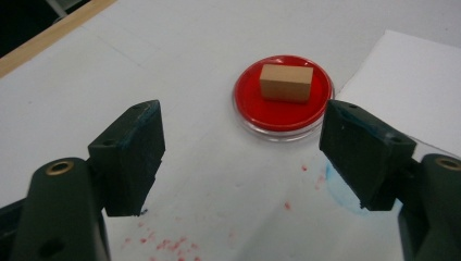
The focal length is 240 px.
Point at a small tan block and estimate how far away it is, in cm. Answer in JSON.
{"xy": [285, 82], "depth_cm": 16.6}
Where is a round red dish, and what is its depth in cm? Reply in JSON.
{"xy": [279, 116], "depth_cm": 17.5}
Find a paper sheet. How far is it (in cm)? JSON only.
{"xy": [408, 92], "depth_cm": 18.1}
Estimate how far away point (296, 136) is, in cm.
17.6
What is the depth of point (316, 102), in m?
0.18
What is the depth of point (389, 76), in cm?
19.2
